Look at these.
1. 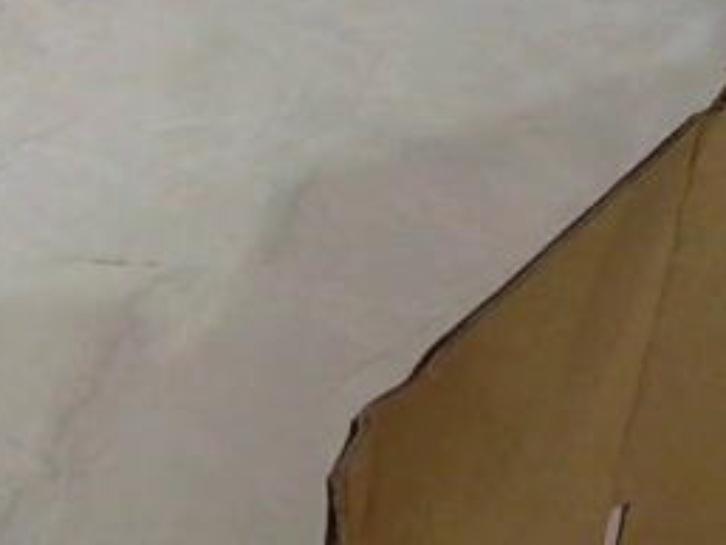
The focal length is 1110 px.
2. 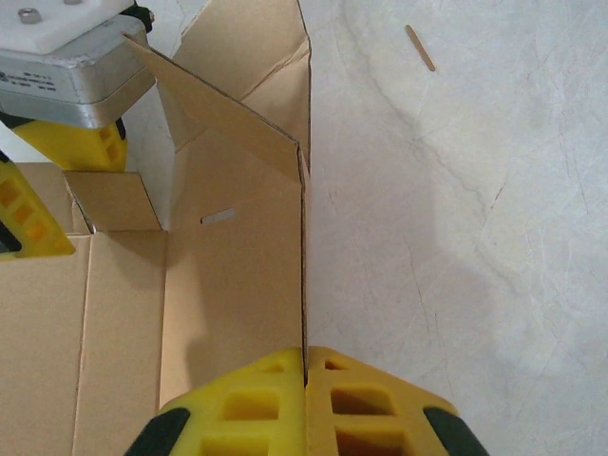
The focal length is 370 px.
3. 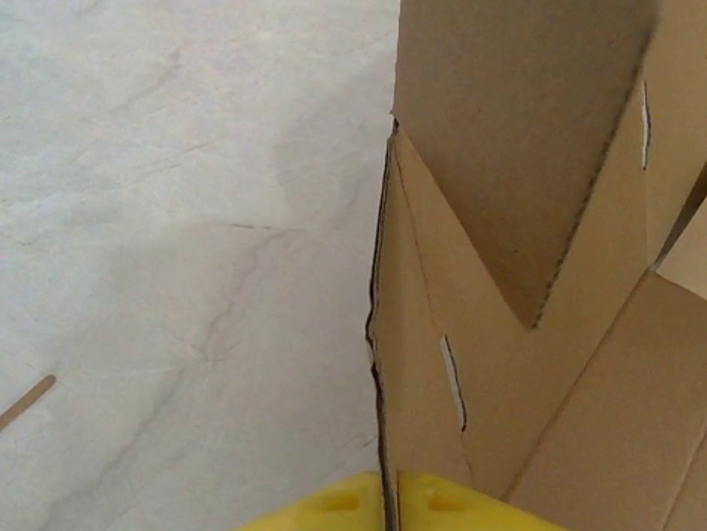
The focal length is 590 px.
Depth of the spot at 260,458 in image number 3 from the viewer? 0.210 meters, roughly.
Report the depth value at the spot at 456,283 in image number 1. 0.314 meters, roughly.
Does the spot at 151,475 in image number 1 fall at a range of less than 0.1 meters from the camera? No
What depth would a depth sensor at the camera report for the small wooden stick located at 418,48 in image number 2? 0.269 meters from the camera.
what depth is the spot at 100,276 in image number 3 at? It's roughly 0.253 meters from the lens.
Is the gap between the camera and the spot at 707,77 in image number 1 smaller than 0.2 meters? No
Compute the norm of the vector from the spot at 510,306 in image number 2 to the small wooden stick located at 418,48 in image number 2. My estimate is 0.191 meters.
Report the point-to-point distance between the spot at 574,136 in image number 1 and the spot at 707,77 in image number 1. That's roughly 0.063 meters.
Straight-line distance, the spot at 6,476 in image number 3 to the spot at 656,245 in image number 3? They're about 0.268 meters apart.
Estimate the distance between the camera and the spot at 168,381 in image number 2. Somewhere near 0.226 meters.
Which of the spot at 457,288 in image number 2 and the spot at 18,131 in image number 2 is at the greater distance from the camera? The spot at 457,288 in image number 2 is further.
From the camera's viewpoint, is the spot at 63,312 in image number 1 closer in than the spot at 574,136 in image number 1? Yes
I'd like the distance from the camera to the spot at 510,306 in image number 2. That's 0.243 meters.
